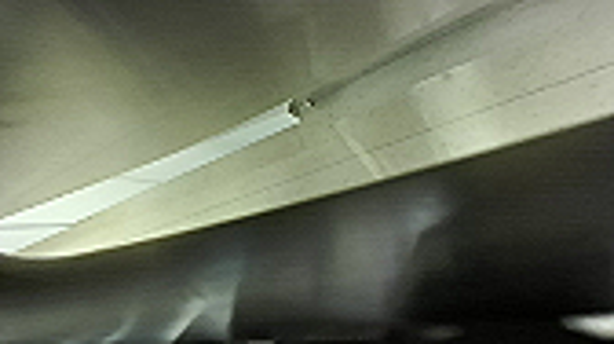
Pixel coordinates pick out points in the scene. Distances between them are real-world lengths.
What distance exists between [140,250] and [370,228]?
0.09 meters

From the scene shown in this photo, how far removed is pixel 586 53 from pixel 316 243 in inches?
29.24

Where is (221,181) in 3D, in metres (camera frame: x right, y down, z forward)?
(-0.253, 0.027, 0.982)

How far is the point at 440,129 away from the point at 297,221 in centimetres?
67.2

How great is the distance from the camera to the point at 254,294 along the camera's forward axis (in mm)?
103

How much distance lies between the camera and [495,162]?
3.48 inches

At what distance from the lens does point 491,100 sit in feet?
2.17

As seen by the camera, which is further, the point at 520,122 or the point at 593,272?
the point at 520,122

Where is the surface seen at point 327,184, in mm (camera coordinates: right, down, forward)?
(51, 32, 813)

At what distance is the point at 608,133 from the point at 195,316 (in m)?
0.13

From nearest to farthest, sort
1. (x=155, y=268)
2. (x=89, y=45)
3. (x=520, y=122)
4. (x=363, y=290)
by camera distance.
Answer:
(x=363, y=290), (x=155, y=268), (x=89, y=45), (x=520, y=122)

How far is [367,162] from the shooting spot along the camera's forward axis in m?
0.77

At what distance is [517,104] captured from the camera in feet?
2.10

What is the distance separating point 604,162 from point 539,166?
1.3cm

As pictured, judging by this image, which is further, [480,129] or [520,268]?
[480,129]

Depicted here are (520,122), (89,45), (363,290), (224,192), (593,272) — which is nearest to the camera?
(593,272)

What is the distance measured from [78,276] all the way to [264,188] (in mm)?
769

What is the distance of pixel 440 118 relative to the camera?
70.6 centimetres

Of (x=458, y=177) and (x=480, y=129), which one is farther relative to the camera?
(x=480, y=129)

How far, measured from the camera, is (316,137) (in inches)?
33.20

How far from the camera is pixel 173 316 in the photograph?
11.4 cm

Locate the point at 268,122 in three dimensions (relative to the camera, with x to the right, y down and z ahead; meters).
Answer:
(-0.080, -0.106, 0.707)

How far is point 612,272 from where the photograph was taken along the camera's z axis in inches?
2.73
